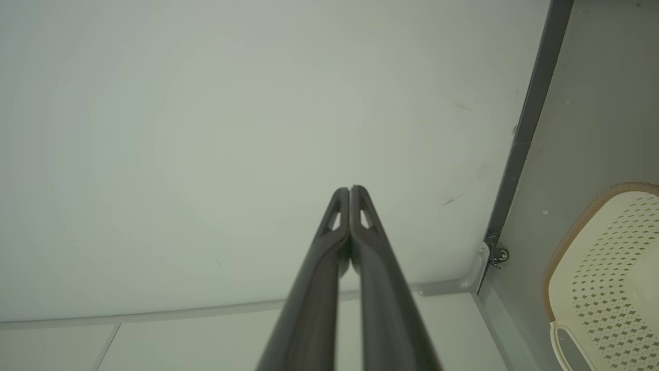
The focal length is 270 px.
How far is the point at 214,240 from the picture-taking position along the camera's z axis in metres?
0.75

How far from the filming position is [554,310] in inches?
16.64

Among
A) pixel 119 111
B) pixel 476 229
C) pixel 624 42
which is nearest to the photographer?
pixel 624 42

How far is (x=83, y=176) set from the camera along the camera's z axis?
61.3 cm

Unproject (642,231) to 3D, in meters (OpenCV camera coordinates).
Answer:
(0.418, 0.061, 0.335)

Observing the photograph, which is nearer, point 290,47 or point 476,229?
point 290,47

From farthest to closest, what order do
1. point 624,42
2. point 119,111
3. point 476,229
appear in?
point 476,229 > point 119,111 > point 624,42

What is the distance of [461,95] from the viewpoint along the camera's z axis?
0.55 m

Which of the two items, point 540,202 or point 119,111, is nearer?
point 119,111

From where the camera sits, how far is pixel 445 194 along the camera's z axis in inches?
27.30

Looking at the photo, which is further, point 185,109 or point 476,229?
point 476,229

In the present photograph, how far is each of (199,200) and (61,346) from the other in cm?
71.2

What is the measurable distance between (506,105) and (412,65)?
0.23 metres

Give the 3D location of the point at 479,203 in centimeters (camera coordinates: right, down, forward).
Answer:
(40.0, 4.7, 71.6)

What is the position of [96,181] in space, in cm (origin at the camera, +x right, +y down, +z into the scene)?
(-52.8, -1.0, 62.1)

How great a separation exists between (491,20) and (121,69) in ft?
2.19

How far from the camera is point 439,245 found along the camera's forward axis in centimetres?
80.4

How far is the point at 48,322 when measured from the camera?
889 millimetres

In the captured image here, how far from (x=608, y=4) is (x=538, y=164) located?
0.32 metres

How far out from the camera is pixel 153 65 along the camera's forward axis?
49.1 centimetres

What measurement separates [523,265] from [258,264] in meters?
0.73

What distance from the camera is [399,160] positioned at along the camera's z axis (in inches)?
24.79

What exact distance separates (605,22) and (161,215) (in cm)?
97.0
